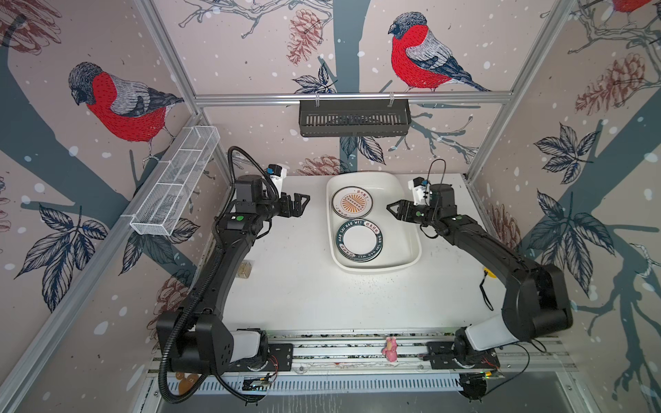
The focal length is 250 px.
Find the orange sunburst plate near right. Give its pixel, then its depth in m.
(348, 202), 1.117 m
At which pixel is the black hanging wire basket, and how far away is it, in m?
(337, 122), 1.073 m
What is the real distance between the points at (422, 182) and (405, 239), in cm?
29.8
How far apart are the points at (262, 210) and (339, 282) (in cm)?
41.8
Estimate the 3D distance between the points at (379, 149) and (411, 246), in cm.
47.5
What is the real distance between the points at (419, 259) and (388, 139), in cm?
54.9
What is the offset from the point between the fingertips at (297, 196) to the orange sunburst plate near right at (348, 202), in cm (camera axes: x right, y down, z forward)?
17.7, 2.3, 31.5
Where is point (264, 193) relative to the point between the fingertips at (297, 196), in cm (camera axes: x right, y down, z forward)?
-8.6, -0.7, -6.9
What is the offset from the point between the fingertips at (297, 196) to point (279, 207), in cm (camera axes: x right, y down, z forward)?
-3.4, 3.3, -10.4
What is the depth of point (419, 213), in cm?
76.1
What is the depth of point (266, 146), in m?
1.135
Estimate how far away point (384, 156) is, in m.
1.197
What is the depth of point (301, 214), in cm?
72.7
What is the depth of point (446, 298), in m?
0.844
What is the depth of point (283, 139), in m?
1.123
